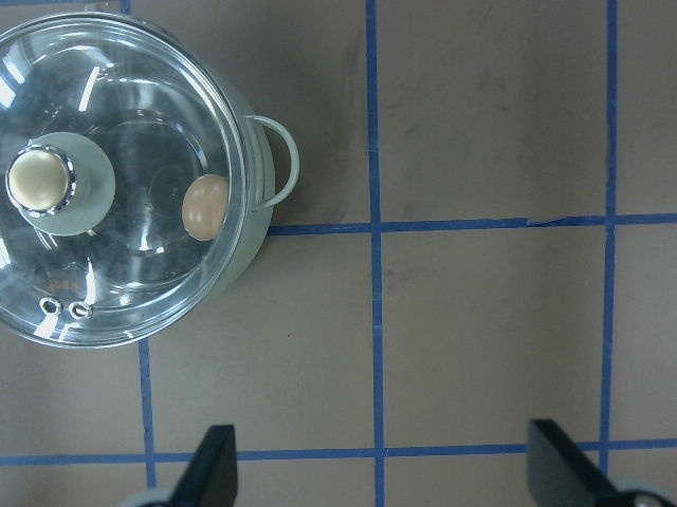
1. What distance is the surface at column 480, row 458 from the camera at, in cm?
51.5 cm
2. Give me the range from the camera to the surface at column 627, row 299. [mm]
497 mm
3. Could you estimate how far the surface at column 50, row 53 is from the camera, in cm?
37.2 cm
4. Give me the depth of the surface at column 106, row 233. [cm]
42.8 cm
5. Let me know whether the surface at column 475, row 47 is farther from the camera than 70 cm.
No
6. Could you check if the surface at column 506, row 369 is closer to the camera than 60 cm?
Yes
